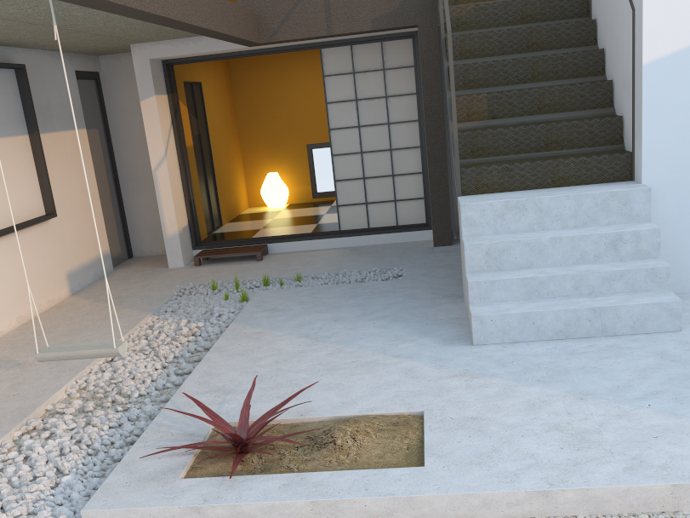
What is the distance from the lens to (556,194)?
15.4 feet

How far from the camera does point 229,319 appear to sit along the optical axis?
221 inches

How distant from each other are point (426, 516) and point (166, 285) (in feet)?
15.5

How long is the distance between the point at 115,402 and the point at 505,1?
13.6ft

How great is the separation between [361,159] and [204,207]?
6.72 feet

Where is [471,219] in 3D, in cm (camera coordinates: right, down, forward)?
(80, -25, 475)

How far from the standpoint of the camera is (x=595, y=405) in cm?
335

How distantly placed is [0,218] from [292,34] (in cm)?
293

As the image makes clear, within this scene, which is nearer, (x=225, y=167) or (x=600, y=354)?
(x=600, y=354)

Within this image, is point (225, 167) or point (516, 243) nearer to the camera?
point (516, 243)

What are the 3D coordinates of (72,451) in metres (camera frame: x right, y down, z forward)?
(-1.34, 0.95, 3.65)

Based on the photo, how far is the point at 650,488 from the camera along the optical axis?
2.65m

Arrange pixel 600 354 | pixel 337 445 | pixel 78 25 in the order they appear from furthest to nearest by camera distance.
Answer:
pixel 78 25, pixel 600 354, pixel 337 445

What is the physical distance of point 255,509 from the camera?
2.82 m

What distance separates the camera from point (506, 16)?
19.6 feet

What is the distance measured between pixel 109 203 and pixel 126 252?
2.04ft

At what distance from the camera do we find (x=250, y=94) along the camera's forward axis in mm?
10455

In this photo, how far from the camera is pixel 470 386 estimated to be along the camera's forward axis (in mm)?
3714

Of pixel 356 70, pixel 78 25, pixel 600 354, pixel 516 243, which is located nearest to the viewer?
pixel 600 354

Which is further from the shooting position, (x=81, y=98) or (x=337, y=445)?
(x=81, y=98)

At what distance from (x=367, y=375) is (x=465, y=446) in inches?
39.9

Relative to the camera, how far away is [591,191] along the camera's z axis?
4680mm

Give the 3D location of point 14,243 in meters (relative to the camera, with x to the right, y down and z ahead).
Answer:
(-2.68, -0.12, 6.15)
